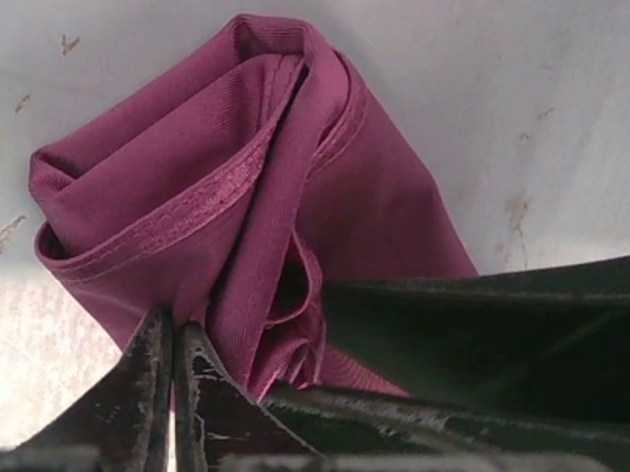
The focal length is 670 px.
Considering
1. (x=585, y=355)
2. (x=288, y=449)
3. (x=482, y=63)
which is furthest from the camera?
(x=482, y=63)

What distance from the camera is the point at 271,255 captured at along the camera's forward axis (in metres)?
0.138

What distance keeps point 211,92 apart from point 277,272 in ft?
0.134

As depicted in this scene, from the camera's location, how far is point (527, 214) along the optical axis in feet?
0.738

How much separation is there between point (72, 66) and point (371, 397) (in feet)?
0.306

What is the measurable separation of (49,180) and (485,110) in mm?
122

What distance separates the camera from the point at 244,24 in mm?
149

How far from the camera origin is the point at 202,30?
147 millimetres

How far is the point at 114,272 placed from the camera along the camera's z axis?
130 millimetres

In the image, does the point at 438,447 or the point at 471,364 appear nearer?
the point at 438,447

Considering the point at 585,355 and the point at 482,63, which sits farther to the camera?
the point at 482,63

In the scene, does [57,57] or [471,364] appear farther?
[471,364]

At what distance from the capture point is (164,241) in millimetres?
131

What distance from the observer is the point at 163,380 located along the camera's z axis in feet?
0.336

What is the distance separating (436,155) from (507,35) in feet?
0.118

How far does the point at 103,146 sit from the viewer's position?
0.140 metres

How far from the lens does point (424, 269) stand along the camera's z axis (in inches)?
7.21

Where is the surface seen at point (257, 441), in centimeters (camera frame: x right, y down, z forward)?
(-0.7, 2.5, 8.0)

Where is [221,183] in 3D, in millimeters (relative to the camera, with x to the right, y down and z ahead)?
(-19, -10, 133)

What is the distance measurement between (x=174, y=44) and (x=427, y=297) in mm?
79

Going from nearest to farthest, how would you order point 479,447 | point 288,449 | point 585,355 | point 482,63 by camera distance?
1. point 288,449
2. point 479,447
3. point 585,355
4. point 482,63

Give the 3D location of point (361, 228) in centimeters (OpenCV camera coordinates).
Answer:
(1.1, -0.2, 17.0)

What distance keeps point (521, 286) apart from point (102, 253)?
9.2 centimetres
